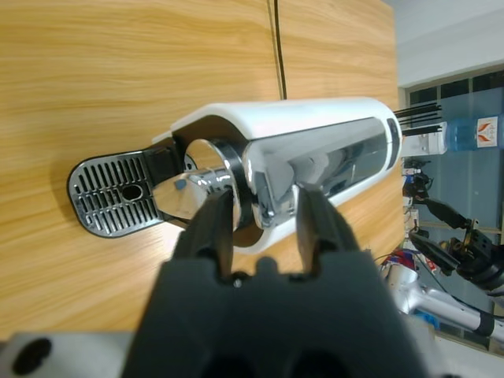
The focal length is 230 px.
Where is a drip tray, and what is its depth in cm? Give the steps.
Location: (109, 187)
Endpoints: (100, 157), (124, 234)
Apparent size = sqrt((124 - 100)**2 + (234 - 157)**2) = 81 px
True size ~ 8.3 cm
Distance from the camera = focal length * true size / apparent size = 230 * 8.3 / 81 = 23.6 cm
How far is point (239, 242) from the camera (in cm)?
16.5
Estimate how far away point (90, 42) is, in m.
0.24
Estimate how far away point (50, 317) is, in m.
0.23
